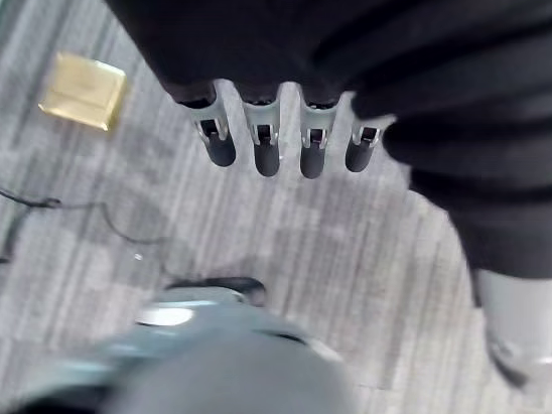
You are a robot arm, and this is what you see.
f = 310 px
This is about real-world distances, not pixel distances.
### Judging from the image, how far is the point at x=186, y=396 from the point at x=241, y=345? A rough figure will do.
6 cm

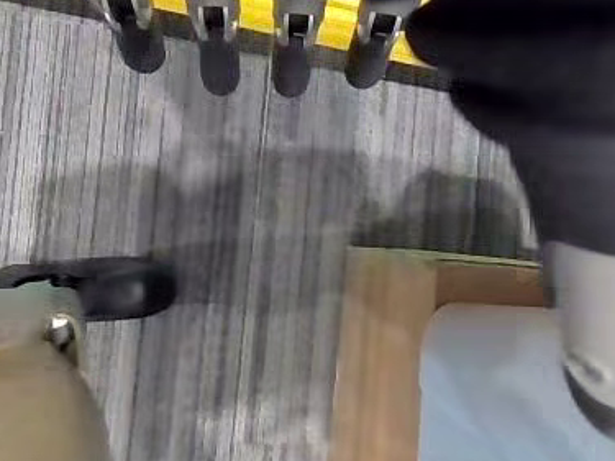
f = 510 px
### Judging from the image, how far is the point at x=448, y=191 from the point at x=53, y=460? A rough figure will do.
55 cm

